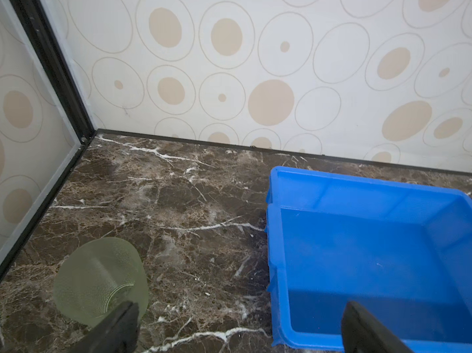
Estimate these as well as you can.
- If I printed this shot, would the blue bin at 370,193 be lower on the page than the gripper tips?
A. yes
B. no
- B
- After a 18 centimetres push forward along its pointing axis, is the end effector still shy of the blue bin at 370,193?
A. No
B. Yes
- B
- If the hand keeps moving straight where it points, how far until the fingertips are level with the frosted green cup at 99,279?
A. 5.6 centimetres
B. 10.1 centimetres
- B
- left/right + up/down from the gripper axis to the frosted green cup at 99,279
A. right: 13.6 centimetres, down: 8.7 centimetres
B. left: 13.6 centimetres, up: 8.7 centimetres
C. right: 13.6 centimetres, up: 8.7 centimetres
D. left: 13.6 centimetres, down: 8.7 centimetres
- D
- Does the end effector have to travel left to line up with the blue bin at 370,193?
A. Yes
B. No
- B
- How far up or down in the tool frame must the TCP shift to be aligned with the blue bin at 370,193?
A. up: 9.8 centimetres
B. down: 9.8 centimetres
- B
